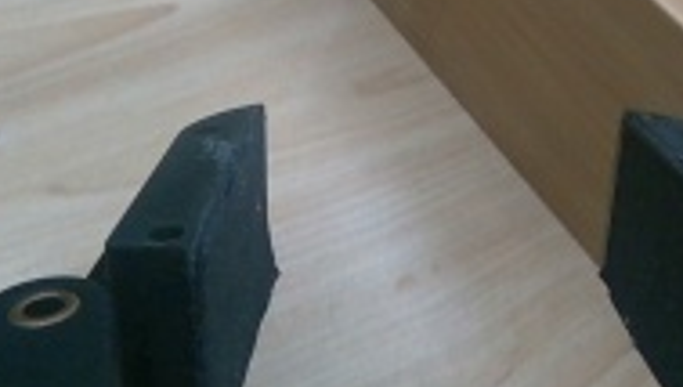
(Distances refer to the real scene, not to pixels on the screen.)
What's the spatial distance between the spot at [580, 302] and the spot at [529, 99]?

2.2 inches

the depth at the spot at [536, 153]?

8.5 inches

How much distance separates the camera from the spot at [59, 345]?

2.6 inches

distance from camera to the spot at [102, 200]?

7.8 inches

